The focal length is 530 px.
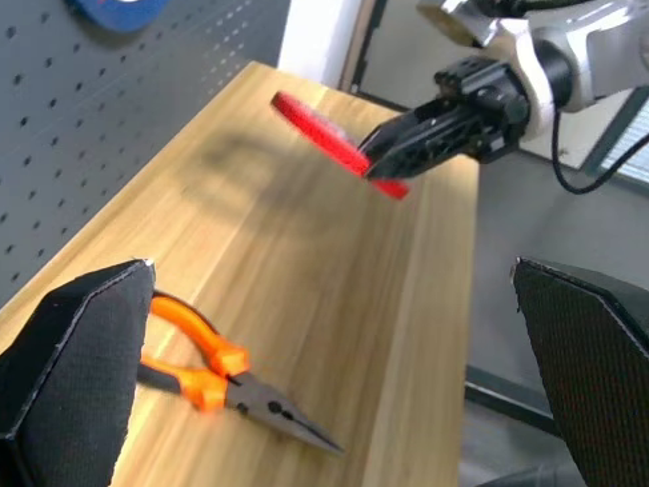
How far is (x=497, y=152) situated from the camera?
0.381m

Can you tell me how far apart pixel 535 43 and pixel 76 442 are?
383 millimetres

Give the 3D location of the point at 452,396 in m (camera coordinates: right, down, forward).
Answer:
(0.084, 0.102, 0.357)

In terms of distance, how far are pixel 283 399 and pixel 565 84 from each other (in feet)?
0.934

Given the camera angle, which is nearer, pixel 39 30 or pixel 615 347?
pixel 615 347

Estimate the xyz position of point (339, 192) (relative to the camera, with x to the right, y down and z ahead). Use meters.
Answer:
(0.012, -0.047, 0.483)

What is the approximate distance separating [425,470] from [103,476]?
0.894 ft

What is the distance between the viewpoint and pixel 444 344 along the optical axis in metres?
0.388

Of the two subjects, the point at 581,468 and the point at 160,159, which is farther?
the point at 160,159

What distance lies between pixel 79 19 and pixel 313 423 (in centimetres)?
26.2

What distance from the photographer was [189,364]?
0.316 metres

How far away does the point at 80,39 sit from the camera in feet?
0.921

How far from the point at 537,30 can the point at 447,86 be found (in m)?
0.075

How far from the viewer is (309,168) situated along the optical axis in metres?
0.498

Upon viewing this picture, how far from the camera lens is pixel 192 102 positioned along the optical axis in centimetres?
48.6

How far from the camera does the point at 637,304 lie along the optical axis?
7.8cm

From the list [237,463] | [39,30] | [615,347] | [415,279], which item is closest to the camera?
[615,347]

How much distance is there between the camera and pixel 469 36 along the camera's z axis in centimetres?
35.2

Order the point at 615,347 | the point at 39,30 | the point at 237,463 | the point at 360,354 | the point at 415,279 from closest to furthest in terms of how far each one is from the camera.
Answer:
the point at 615,347 < the point at 39,30 < the point at 237,463 < the point at 360,354 < the point at 415,279

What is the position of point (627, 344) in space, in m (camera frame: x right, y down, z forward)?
(0.041, 0.014, 0.074)

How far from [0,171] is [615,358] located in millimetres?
283

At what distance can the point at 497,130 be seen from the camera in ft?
1.199

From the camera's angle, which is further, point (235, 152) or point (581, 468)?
point (235, 152)
